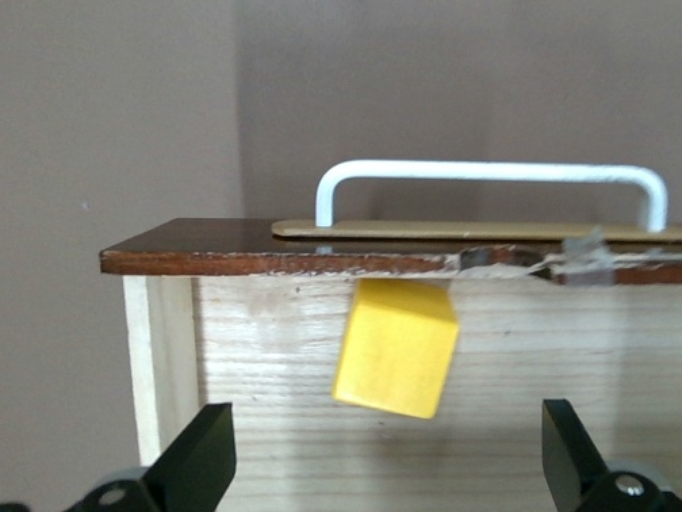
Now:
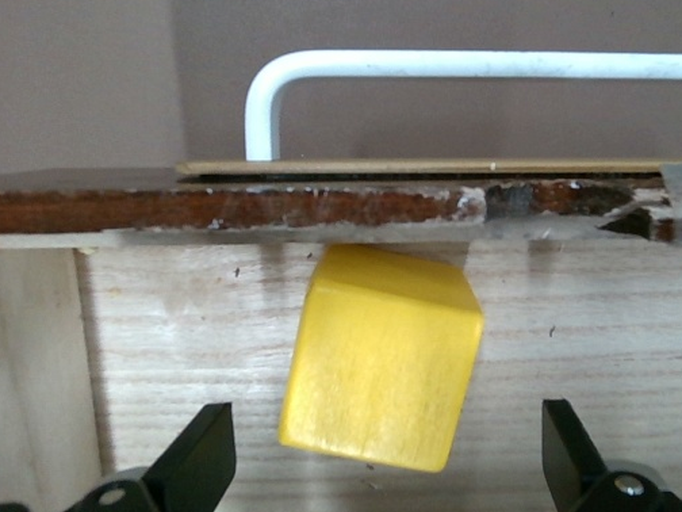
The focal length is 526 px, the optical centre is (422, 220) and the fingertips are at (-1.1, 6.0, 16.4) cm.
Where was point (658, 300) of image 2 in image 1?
[579, 314]
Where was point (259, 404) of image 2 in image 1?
[308, 378]
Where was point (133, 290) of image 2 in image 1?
[228, 300]
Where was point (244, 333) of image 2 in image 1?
[300, 330]
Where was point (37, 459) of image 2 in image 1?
[176, 407]
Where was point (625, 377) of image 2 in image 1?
[557, 365]
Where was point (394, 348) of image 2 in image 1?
[404, 342]
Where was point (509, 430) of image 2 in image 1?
[477, 399]
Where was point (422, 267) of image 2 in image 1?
[421, 290]
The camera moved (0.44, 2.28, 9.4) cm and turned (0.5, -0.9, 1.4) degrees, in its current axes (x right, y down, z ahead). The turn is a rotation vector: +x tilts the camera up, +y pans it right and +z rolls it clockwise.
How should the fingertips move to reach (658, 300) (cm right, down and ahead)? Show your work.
Same point in image 1: (579, 314)
Lens distortion: small
Without the rotation = (579, 314) rotated by (-0.5, 0.9, -1.4) degrees = (591, 315)
Shift in x = 591 - 658 = -67 px
Pixels from centre = 591 - 422 = 169 px
Depth = (focal length * move right - pixels from centre * move ahead) / shift = (526 * 0.44 - 169 * 9.4) / (-67) = (231.44 - 1588.6) / (-67) = -1357.16 / (-67) = 20.3 cm
Right of the camera = (x - centre x) * depth / focal length = (658 - 422) * 20.3 / 526 = 9.1 cm
Down from the camera = (y - centre y) * depth / focal length = (300 - 220) * 20.3 / 526 = 3.1 cm
From the fingertips = (right, down, depth) - fingertips = (9.1, 3.1, 20.3) - (-1.1, 6.0, 16.4) = (10.2, -2.9, 3.9) cm
Would the fingertips close on that exact spot? no
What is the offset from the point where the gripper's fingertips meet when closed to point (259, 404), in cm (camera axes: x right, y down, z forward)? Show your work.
Same point in image 1: (308, 378)
Lens distortion: small
Without the rotation = (308, 378) rotated by (-0.5, 0.9, -1.4) degrees = (320, 385)
Shift in x = 320 - 259 = 61 px
Pixels from centre = 320 - 422 = -102 px
Depth = (focal length * move right - pixels from centre * move ahead) / shift = (526 * 0.44 - (-102) * 9.4) / 61 = (231.44 - (-958.8)) / 61 = 1190.24 / 61 = 19.5 cm
Right of the camera = (x - centre x) * depth / focal length = (259 - 422) * 19.5 / 526 = -6.0 cm
Down from the camera = (y - centre y) * depth / focal length = (404 - 220) * 19.5 / 526 = 6.8 cm
From the fingertips = (right, down, depth) - fingertips = (-6.0, 6.8, 19.5) - (-1.1, 6.0, 16.4) = (-4.9, 0.8, 3.1) cm
Would the fingertips close on that exact spot? no
